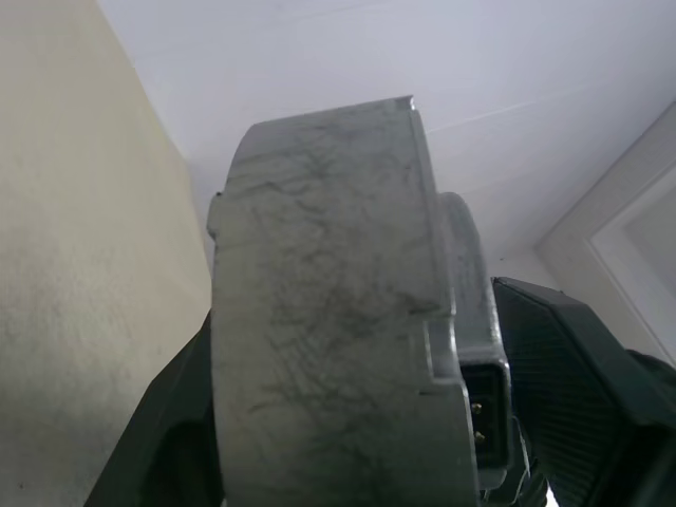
Where along the depth axis is the spot at (274, 388), counting from the camera? No need to be exact. Answer in a sentence. Answer: Along the camera's viewing axis, the spot at (274, 388) is 6cm out.
Camera-wise, the spot at (256, 392) or the spot at (72, 270), which is closer? Answer in a sentence. Answer: Measured from the camera, the closer of the spot at (256, 392) and the spot at (72, 270) is the spot at (256, 392).
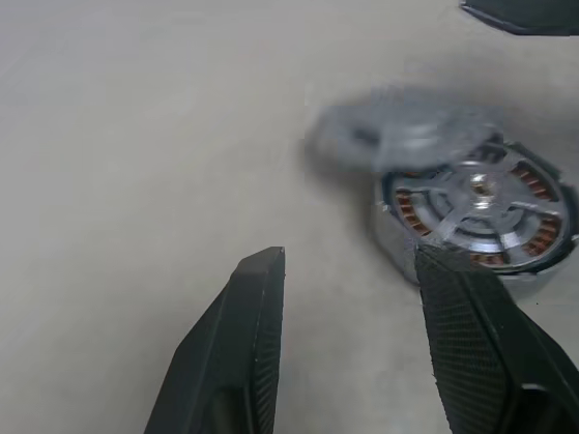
Where along the depth axis is the spot at (432, 126), counting from the camera? No need to be exact. Answer in a sentence. Answer: Along the camera's viewing axis, the spot at (432, 126) is 19cm out.
Camera-wise, the spot at (459, 330) or the spot at (463, 165), which is closer? Answer in a sentence. Answer: Measured from the camera, the closer of the spot at (459, 330) and the spot at (463, 165) is the spot at (459, 330).
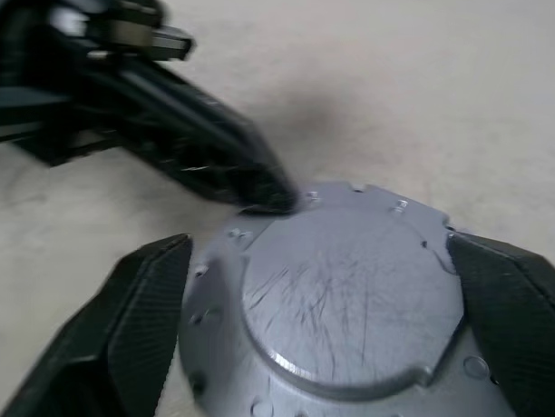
Where along the depth axis is the spot at (278, 314), counting from the camera? No need to be exact. Answer in a sentence. Answer: Along the camera's viewing axis, the spot at (278, 314) is 9cm out.
Camera-wise, the spot at (15, 397) or the spot at (361, 356), which is closer? Answer in a sentence. Answer: Measured from the camera, the closer of the spot at (15, 397) and the spot at (361, 356) is the spot at (15, 397).
